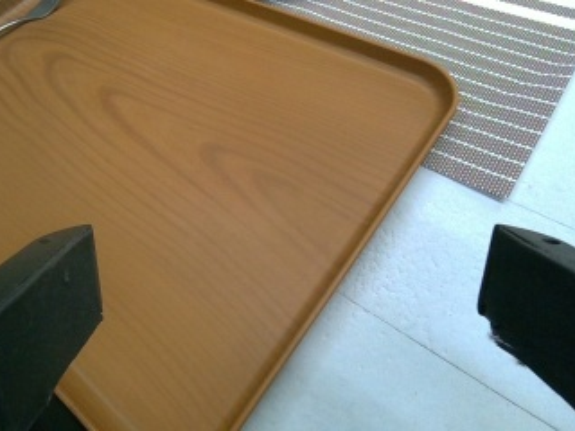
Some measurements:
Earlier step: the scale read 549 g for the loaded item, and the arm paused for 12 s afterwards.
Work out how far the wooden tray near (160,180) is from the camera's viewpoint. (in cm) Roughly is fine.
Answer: 23 cm.
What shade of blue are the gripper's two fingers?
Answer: Black
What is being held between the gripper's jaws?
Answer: Nothing
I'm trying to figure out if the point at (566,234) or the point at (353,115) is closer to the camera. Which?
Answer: The point at (566,234).
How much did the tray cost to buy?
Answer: Can't tell from the photo
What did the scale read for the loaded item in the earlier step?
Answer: 549 g
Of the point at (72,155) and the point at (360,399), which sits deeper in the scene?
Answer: The point at (72,155).
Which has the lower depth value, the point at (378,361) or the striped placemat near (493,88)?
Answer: The point at (378,361).
